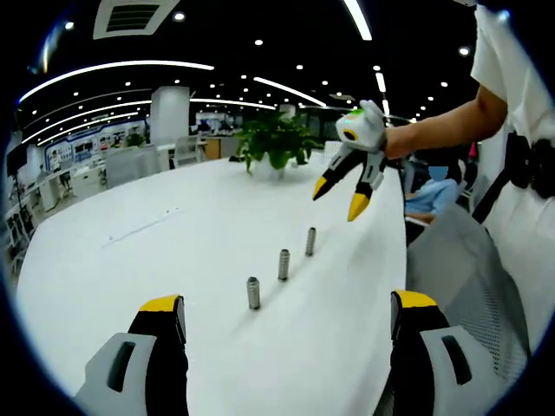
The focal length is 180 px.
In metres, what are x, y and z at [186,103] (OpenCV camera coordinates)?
(-3.000, -3.304, 4.315)

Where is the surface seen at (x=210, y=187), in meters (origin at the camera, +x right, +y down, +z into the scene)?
(-0.288, -0.094, 0.671)

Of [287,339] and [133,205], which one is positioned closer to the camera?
[287,339]

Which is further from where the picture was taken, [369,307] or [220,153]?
[220,153]

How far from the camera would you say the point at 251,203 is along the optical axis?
0.556m

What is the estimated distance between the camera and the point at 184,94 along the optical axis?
163.42 inches

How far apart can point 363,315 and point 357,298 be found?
0.109 ft

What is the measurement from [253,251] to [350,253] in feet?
0.648

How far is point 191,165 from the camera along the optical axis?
1.033 meters

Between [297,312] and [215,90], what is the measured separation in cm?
669.6

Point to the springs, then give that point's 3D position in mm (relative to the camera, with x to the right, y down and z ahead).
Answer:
(284, 264), at (0, 80, 268)

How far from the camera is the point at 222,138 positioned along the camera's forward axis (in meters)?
4.087

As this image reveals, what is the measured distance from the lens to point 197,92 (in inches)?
179.26

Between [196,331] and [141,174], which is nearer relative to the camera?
[196,331]

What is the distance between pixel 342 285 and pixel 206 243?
10.90 inches

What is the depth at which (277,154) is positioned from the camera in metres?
0.698

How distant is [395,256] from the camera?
0.345 m

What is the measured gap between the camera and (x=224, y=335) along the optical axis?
0.606 ft
